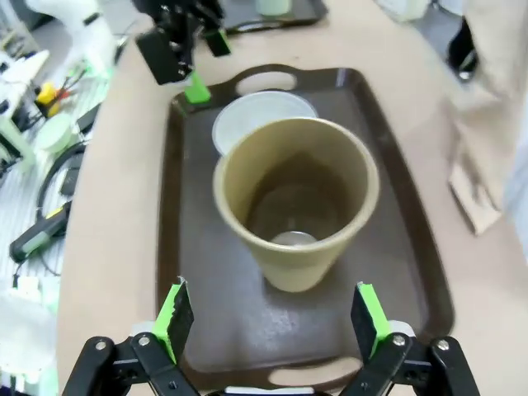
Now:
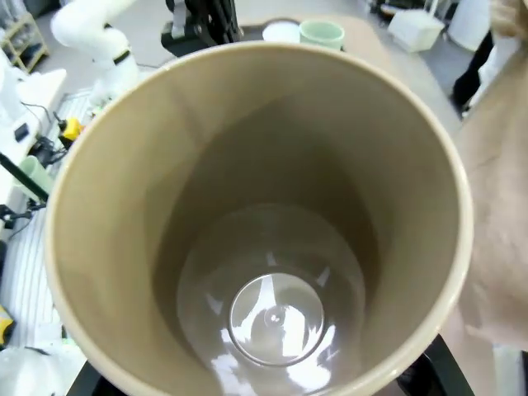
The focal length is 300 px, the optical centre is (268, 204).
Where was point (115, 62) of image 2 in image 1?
[85, 23]
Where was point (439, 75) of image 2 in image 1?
[432, 40]
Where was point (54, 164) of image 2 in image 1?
[29, 130]
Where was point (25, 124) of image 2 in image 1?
[6, 100]
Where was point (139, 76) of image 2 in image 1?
[111, 38]
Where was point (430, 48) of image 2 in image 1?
[420, 16]
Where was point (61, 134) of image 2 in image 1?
[35, 98]
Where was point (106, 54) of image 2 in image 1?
[76, 16]
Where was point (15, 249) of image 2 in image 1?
out of view
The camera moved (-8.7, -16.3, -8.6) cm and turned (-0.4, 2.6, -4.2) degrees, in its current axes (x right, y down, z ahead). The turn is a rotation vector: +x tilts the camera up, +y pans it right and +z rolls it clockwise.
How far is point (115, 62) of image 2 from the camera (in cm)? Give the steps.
Match in image 1: (85, 23)
Lens distortion: too large to triangulate
Depth ~ 67.8 cm
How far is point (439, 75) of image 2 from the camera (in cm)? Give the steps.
Match in image 1: (432, 40)
Lens distortion: too large to triangulate
Depth ~ 208.0 cm
